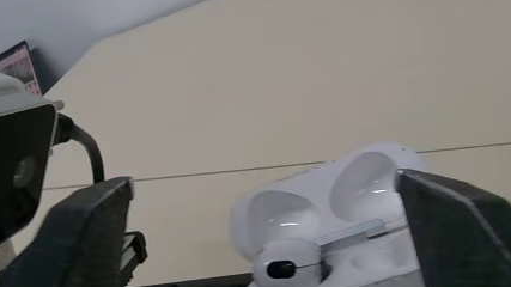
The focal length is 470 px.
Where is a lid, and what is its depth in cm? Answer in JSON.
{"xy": [346, 200], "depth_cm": 12.3}
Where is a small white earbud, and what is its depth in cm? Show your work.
Position in the image: (290, 269)
Endpoints: (254, 278), (321, 258)
Span in pixels = √((321 − 254)² + (278 − 258)²) = 70 px
Actual span ≈ 1.7 cm
Depth = focal length × actual span ÷ span in pixels = 470 × 1.7 ÷ 70 = 11.4 cm
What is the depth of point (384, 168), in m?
0.121
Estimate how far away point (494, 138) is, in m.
0.245
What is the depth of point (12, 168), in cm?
11.4
